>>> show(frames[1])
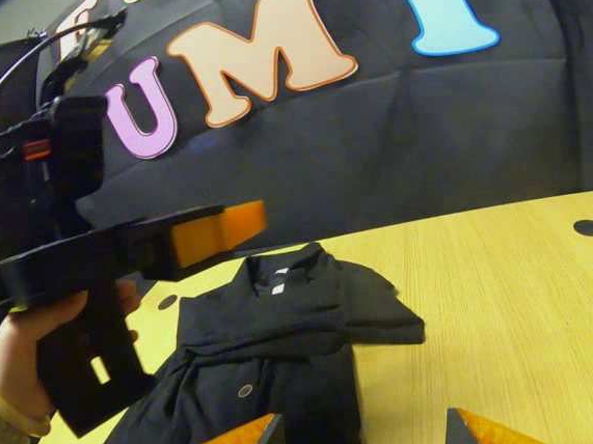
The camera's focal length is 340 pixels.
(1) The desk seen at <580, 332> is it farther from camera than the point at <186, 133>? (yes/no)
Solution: No
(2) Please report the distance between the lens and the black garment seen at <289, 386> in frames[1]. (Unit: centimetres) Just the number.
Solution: 33.0
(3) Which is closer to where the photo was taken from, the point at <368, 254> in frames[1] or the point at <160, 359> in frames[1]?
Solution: point at <160, 359> in frames[1]
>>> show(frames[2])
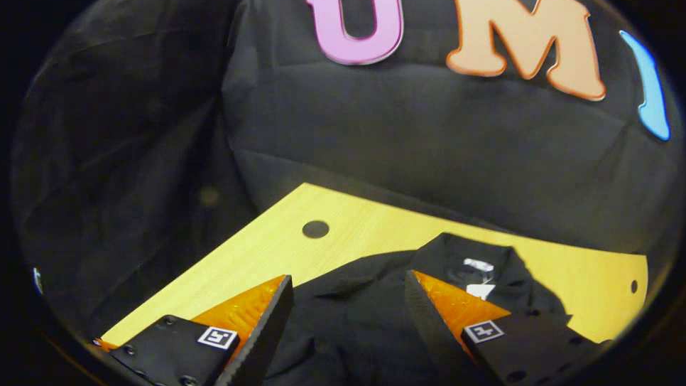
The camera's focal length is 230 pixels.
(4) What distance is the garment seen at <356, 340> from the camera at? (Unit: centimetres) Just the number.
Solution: 21.9
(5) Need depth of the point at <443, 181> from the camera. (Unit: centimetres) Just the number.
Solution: 50.5
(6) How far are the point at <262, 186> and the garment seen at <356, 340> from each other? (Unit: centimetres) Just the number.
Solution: 79.4
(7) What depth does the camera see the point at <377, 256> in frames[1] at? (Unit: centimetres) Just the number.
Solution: 54.9
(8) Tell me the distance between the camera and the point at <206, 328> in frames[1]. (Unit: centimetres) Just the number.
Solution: 45.1
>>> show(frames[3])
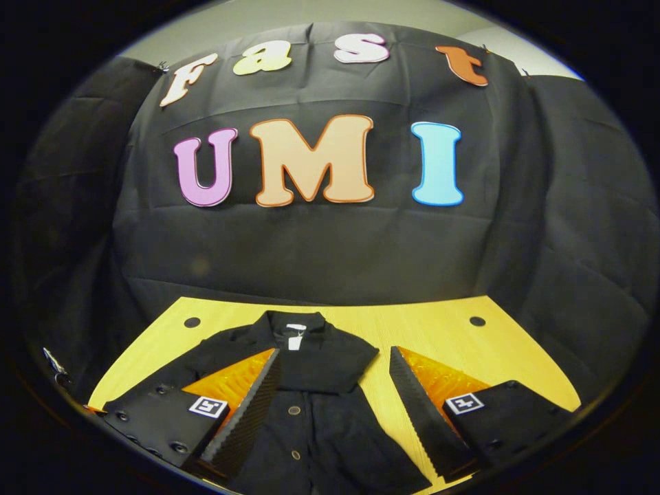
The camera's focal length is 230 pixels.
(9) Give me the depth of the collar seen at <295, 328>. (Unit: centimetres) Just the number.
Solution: 51.2
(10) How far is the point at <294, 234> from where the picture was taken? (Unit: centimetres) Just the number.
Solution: 68.4
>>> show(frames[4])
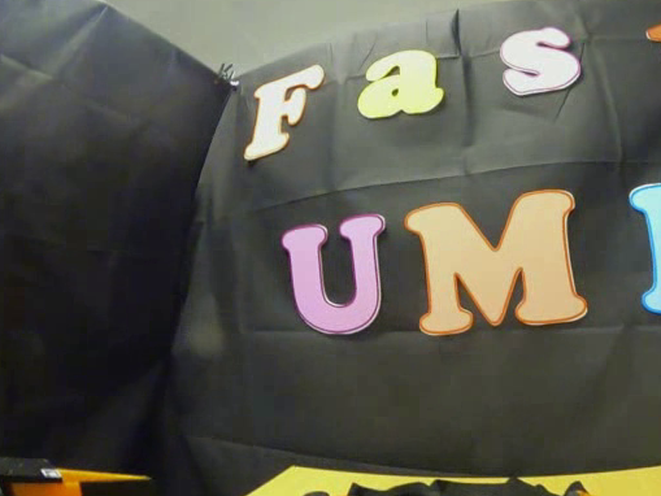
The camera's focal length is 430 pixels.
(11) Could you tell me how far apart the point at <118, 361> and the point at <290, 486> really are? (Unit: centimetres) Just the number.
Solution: 65.4
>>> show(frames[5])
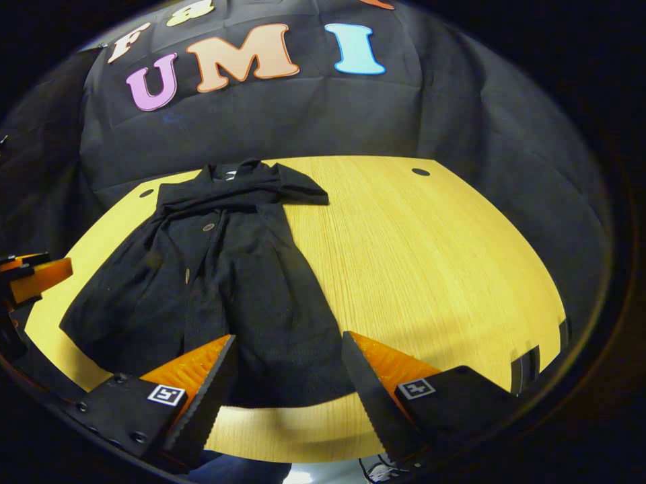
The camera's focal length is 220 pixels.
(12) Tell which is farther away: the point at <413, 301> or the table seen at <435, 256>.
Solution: table seen at <435, 256>
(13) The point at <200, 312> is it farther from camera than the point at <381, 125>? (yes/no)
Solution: No
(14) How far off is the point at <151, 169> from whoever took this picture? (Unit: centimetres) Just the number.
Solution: 69.7
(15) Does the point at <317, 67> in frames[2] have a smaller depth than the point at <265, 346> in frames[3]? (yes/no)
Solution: No
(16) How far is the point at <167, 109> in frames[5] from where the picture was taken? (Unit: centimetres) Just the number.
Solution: 54.5
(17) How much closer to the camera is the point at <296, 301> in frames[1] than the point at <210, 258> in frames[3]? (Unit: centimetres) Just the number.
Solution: 29.5
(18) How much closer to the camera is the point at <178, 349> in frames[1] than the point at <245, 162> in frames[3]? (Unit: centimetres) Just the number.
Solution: 19.9
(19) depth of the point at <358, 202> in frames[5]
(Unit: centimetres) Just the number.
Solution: 41.7
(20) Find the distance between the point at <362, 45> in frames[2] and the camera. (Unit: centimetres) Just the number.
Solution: 45.5
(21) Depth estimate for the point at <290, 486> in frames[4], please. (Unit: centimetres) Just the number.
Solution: 70.2
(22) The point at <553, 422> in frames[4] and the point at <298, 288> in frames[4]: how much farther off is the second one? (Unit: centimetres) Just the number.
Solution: 39.3
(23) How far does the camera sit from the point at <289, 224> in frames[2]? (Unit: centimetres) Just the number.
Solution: 43.4
